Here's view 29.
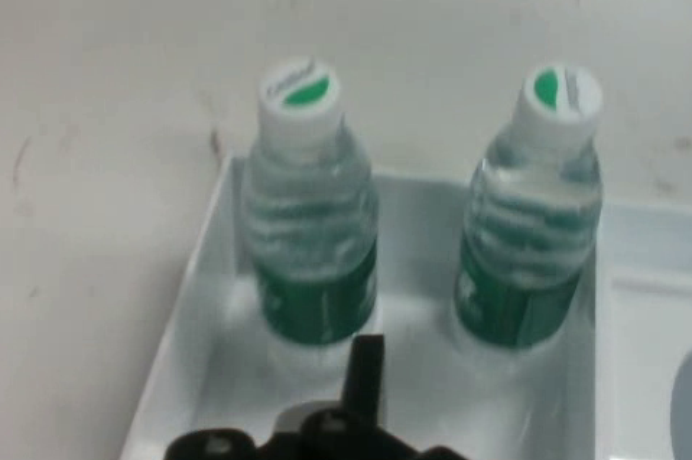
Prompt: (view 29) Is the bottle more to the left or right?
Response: Right.

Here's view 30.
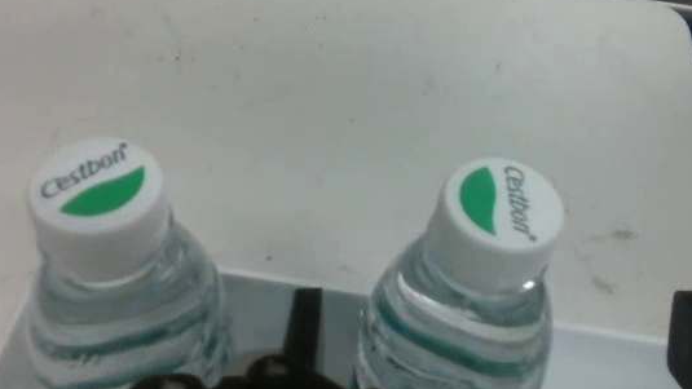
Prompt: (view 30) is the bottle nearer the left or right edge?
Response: Right.

